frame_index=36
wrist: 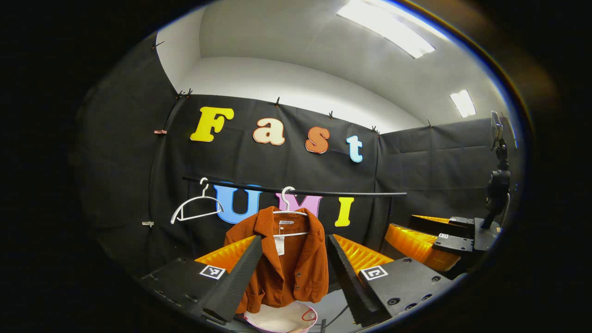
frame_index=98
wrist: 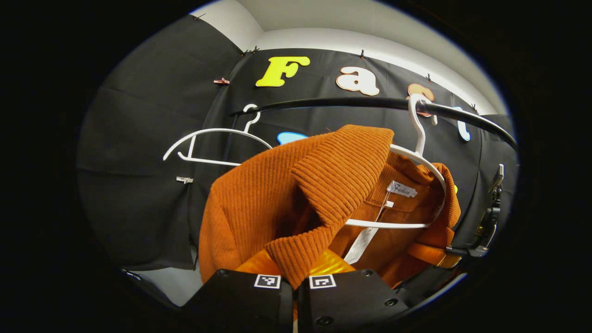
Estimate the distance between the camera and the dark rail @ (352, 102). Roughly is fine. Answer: ~0.2 m
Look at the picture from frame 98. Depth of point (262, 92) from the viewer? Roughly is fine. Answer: ~0.7 m
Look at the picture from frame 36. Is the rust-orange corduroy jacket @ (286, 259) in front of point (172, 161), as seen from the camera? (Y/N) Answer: Y
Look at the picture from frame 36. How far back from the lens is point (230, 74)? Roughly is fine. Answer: ~1.4 m
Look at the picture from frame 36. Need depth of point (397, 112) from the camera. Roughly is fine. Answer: ~1.8 m
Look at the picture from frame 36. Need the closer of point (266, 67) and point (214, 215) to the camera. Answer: point (214, 215)
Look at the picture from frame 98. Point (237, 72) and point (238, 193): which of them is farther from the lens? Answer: point (237, 72)
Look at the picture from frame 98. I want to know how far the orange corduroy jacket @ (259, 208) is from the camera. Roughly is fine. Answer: ~0.1 m
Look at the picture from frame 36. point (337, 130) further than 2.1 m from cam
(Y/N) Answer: N
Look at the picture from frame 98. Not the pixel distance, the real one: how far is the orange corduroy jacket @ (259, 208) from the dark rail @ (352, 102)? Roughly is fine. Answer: ~0.2 m
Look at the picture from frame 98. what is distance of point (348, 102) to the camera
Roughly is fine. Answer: ~0.2 m
